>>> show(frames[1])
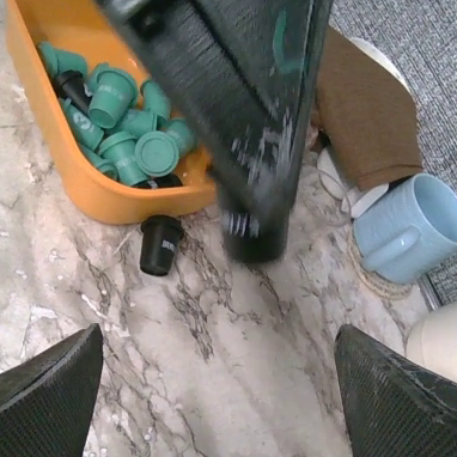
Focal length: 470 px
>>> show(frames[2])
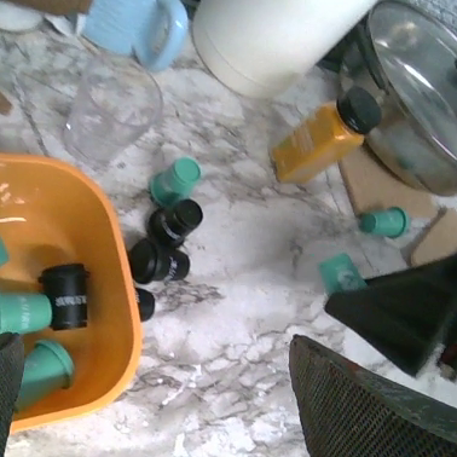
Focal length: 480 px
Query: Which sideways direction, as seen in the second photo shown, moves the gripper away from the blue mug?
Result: right
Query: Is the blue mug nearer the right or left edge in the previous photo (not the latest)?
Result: right
